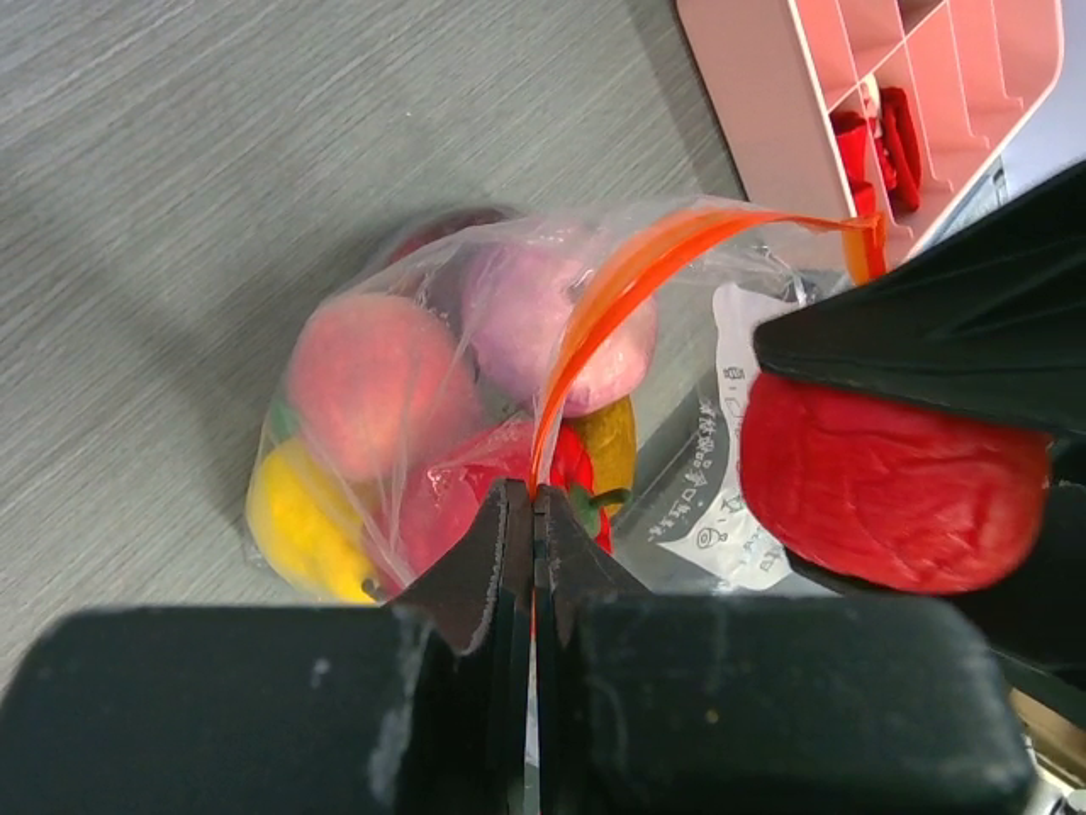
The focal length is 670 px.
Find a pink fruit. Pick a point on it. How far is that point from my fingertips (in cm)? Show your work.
Where the fingertips would meet: pixel (529, 493), depth ≈ 14.9 cm
Pink fruit: pixel (379, 382), depth ≈ 23.3 cm
Ahead = object depth - fingertip depth = 23.3 - 14.9 = 8.4 cm
Right of the fingertips ≈ -5.4 cm
Down from the fingertips ≈ -2.8 cm
Distance = sqrt(ahead^2 + right^2 + down^2) = sqrt(8.4^2 + (-5.4)^2 + (-2.8)^2) = 10.4 cm
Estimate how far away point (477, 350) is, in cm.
24.3
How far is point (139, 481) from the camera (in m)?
0.287
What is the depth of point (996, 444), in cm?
11.9
